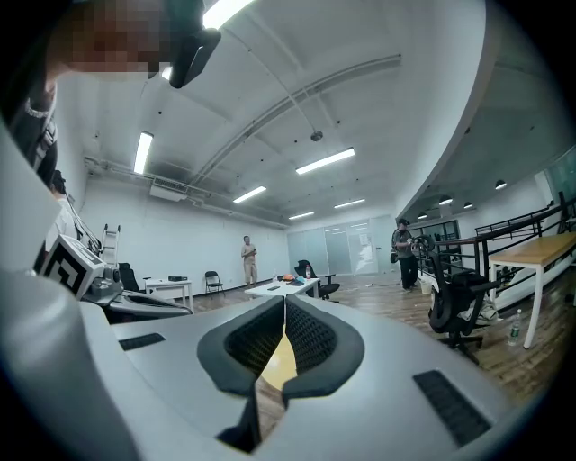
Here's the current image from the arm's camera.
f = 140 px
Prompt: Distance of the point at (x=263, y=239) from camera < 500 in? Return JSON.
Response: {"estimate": true}

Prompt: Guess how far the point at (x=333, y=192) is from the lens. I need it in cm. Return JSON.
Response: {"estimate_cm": 572.7}

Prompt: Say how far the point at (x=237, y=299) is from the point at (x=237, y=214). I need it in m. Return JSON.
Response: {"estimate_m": 2.792}

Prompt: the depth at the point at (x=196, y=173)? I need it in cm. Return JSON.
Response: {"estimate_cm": 311.4}

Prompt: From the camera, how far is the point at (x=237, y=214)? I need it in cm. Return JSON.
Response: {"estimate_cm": 466.8}

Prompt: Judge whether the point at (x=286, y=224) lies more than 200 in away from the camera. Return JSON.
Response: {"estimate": true}

